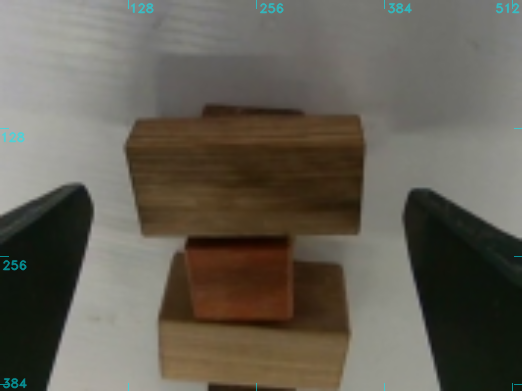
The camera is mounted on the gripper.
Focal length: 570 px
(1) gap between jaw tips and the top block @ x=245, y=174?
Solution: approximately 1.2 centimeters
